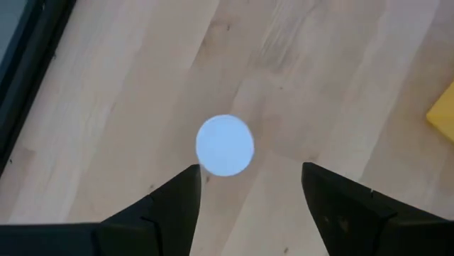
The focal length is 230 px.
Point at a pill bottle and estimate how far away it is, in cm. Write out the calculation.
Pixel: (225, 146)
Edge pixels: (224, 114), (224, 176)
Size in the image = 176 - 114 = 62 px
True size: about 3.8 cm
Depth = focal length * true size / size in the image = 230 * 3.8 / 62 = 14.1 cm
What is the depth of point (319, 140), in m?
0.21
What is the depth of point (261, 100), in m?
0.21
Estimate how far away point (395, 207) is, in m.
0.06
